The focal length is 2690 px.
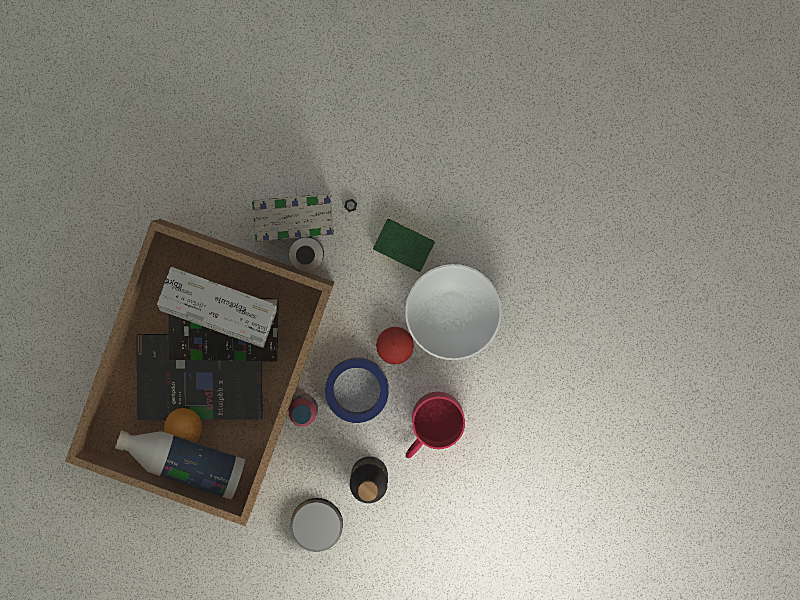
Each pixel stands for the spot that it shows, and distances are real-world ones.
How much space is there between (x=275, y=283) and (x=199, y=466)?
1.090 feet

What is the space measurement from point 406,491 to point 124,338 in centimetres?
52.1

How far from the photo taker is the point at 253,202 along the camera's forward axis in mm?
4283

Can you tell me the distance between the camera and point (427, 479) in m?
4.385

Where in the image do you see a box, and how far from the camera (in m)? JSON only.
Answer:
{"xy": [217, 307], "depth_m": 4.172}

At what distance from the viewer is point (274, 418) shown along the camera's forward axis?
172.34 inches

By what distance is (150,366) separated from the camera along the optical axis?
4.351 m

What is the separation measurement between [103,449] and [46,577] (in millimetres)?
230

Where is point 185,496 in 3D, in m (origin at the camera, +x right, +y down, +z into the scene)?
(-0.336, 0.308, 4.221)

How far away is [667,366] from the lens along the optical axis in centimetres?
437.7

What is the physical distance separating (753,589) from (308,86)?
1093mm

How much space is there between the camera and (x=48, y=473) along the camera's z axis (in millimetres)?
4384

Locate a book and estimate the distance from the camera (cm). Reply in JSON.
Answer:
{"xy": [194, 384], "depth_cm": 435.2}

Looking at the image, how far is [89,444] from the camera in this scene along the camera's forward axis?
4379 millimetres

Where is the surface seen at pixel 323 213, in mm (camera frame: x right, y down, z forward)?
(-122, -138, 4284)

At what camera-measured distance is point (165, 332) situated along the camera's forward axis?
4371 millimetres
